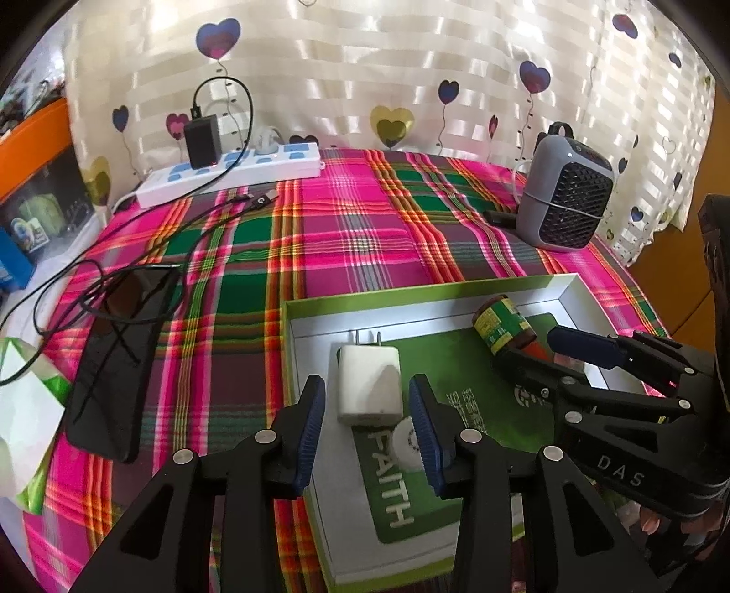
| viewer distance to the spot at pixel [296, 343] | 0.170 m |
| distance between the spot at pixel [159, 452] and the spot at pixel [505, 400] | 0.214 m |
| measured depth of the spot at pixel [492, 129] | 0.387 m |
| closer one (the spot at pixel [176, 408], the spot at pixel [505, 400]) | the spot at pixel [176, 408] |
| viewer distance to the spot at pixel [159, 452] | 0.115 m |
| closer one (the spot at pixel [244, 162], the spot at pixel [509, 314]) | the spot at pixel [509, 314] |
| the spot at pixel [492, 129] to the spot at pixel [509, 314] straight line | 0.419 m |
